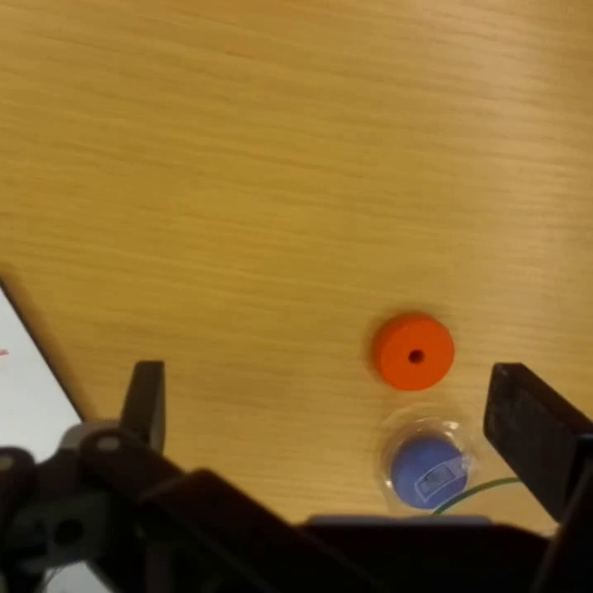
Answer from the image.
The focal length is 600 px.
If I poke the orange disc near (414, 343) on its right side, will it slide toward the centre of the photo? yes
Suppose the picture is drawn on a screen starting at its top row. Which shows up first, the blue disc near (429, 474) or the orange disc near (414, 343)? the orange disc
